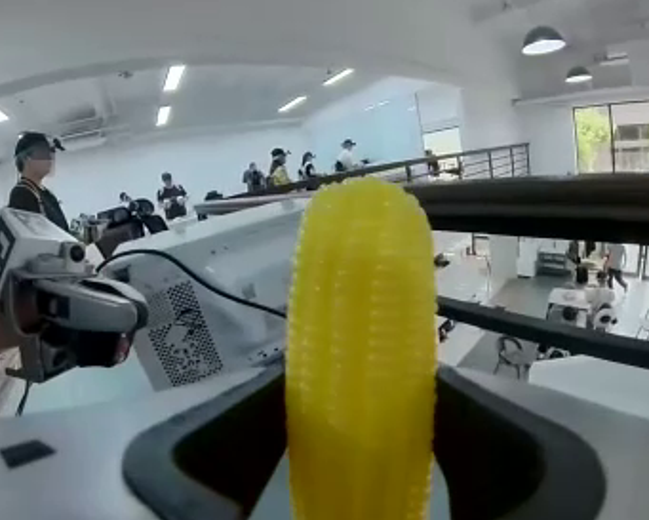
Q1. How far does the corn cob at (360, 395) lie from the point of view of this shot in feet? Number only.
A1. 0.3

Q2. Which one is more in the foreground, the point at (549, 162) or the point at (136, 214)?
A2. point at (136, 214)

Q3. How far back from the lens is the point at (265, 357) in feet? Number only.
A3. 1.6

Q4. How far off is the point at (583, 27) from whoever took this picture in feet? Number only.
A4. 9.3

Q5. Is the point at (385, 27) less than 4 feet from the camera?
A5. No

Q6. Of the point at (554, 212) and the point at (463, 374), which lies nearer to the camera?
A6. point at (463, 374)

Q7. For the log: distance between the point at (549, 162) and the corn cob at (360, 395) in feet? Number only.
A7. 23.8

